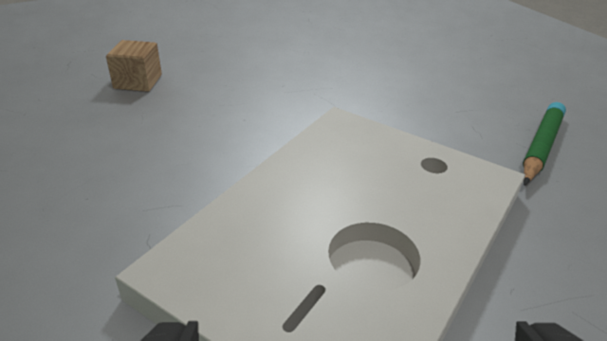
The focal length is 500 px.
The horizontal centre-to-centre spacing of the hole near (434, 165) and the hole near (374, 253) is 3.6 in.
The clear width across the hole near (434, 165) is 0.7 in.
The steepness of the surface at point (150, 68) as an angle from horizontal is 89°.
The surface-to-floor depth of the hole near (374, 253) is 0.6 in.
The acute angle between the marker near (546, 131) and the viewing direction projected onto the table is 31°.
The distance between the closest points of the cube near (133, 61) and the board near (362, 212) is 6.0 in.
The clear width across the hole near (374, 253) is 1.9 in.
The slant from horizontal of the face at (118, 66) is 90°.
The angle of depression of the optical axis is 37°.
